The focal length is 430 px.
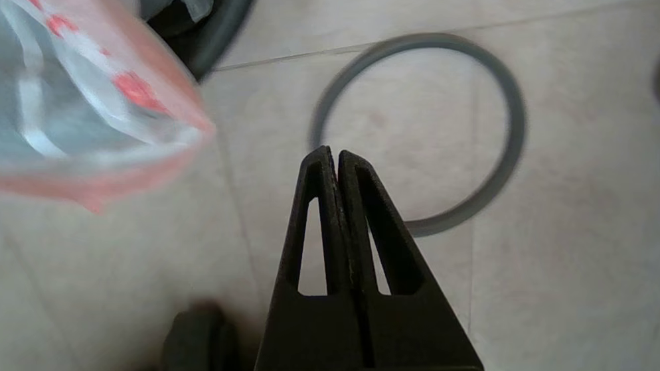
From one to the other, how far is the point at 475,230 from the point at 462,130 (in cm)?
15.2

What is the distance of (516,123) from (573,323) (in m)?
0.382

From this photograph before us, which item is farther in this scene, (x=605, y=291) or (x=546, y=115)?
(x=605, y=291)

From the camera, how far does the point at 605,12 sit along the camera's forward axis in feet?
1.584

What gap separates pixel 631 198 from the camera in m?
0.602

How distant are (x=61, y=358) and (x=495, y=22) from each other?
76.3 centimetres

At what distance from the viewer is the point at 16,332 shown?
2.001 feet

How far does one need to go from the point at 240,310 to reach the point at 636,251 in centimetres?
58.3

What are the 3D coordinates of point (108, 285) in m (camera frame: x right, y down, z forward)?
(-0.313, 0.141, 0.585)

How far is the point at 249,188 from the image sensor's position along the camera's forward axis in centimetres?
53.7

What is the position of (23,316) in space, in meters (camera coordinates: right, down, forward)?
(-0.448, 0.192, 0.597)

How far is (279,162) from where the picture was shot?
0.524m

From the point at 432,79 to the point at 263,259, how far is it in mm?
318

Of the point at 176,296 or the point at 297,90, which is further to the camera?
the point at 176,296

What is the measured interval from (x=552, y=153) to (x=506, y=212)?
0.095m

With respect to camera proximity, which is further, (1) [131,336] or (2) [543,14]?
(1) [131,336]

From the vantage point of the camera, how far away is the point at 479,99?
515 mm

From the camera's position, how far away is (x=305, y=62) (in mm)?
473

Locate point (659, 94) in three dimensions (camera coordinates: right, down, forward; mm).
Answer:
(388, -107, 528)

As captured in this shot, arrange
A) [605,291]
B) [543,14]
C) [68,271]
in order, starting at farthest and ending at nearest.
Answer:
[605,291]
[68,271]
[543,14]

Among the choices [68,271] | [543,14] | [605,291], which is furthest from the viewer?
[605,291]

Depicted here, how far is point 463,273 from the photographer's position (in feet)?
2.081

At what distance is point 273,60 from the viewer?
467 millimetres
